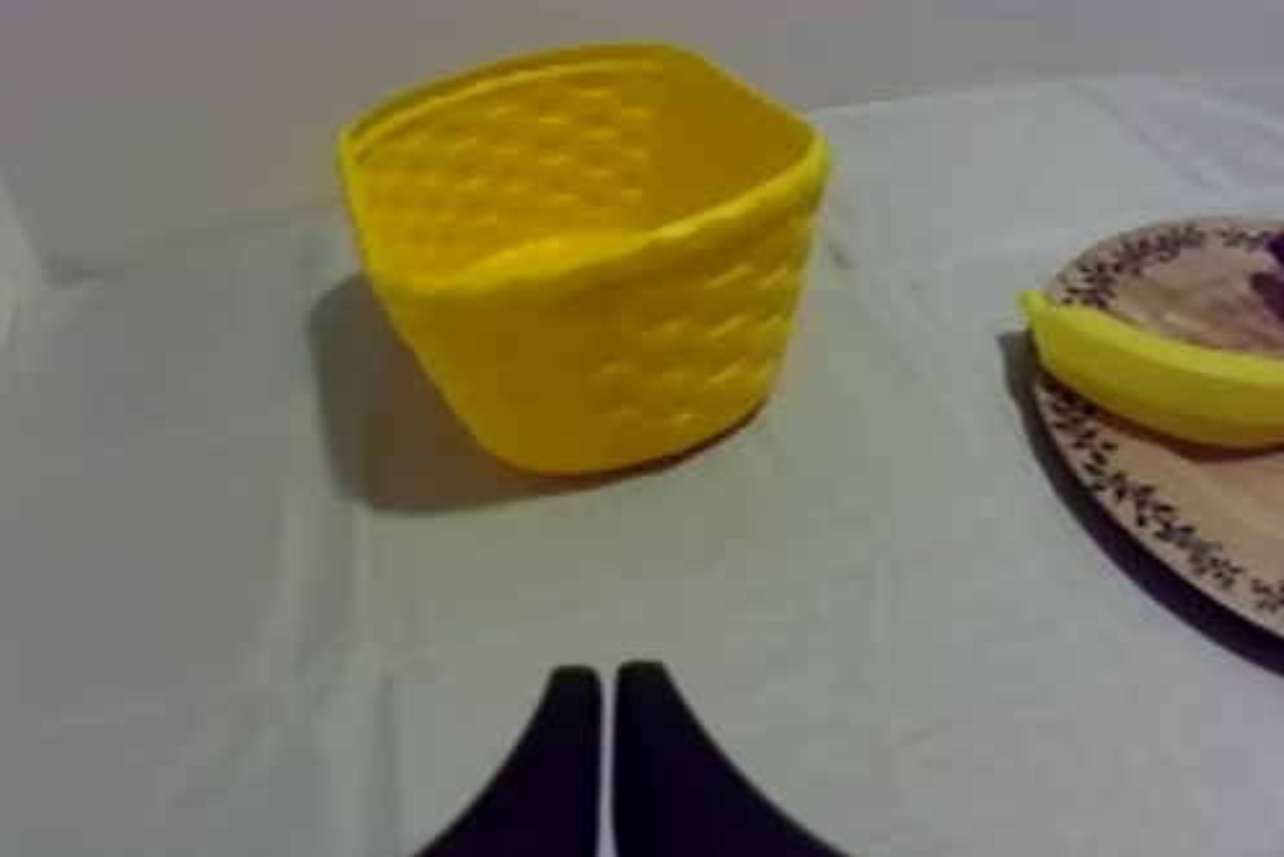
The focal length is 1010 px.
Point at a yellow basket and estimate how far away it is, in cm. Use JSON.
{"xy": [594, 311], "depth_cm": 35.2}
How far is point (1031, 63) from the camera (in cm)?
65.1
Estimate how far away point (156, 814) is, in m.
0.330
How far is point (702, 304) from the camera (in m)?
0.366
